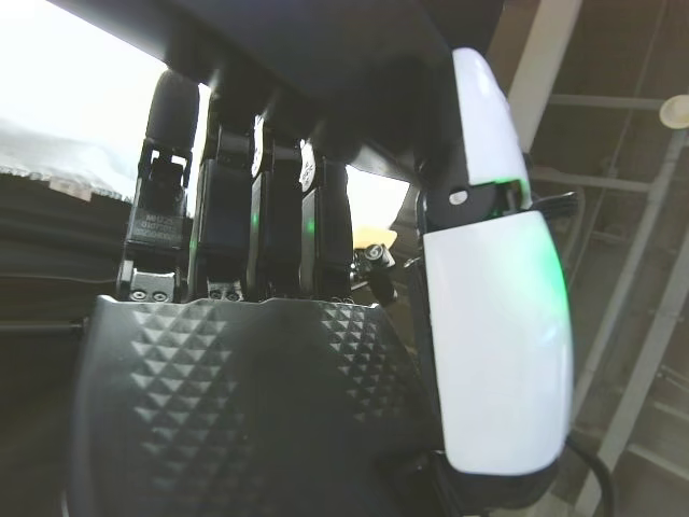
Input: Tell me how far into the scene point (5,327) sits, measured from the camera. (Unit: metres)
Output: 0.429 m
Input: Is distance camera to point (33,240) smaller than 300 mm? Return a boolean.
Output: false
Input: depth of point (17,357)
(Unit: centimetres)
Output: 43.8 cm
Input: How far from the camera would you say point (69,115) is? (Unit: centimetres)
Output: 32.9 cm
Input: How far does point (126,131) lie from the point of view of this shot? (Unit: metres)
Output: 0.372 m
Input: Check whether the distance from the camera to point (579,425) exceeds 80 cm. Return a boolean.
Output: true
